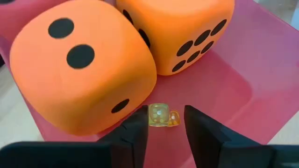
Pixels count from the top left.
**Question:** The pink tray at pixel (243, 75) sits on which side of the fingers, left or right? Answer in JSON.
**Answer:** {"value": "right"}

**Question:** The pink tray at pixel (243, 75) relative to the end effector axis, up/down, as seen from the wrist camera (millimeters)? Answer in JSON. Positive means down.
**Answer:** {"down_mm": -6}

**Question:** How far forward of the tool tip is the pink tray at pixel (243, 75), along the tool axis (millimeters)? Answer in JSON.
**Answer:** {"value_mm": 76}

